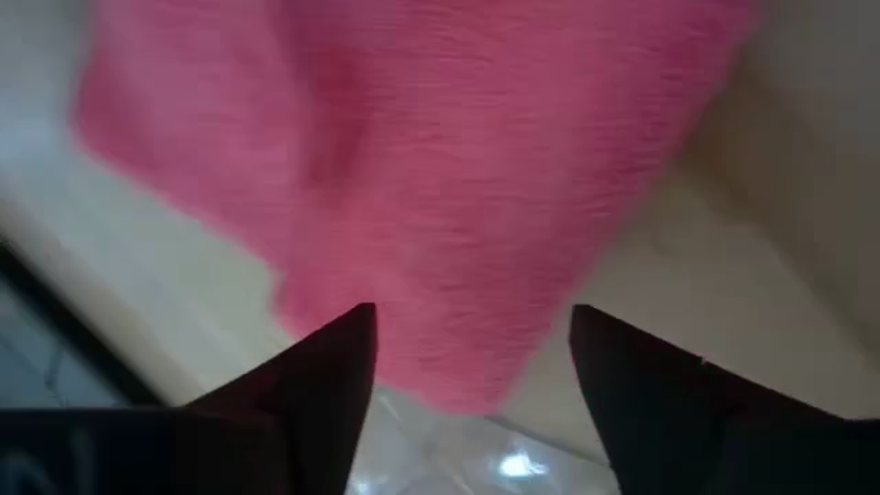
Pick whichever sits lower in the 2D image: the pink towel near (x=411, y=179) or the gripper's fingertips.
The gripper's fingertips are lower in the 2D image.
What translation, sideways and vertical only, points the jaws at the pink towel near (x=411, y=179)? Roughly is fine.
Correction is 2 cm to the left and 3 cm up.
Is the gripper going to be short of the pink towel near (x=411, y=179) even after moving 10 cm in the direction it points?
No
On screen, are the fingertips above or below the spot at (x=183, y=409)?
The fingertips appear above the spot at (x=183, y=409) in the image.
